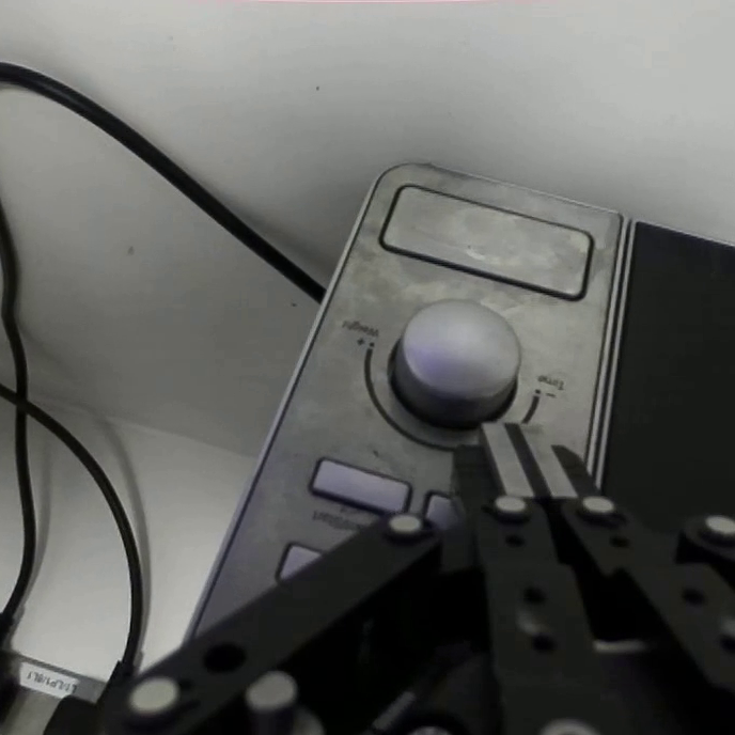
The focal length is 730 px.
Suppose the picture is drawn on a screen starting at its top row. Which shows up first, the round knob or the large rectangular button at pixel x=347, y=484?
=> the round knob
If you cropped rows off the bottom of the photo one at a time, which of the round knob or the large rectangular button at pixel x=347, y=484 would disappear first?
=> the large rectangular button
